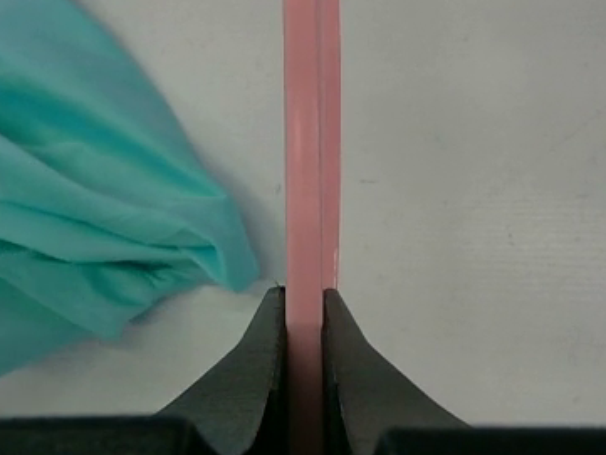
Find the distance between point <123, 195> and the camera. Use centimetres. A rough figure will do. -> 45 cm
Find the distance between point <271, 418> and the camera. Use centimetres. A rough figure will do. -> 8 cm
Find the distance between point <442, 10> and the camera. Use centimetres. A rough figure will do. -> 45 cm
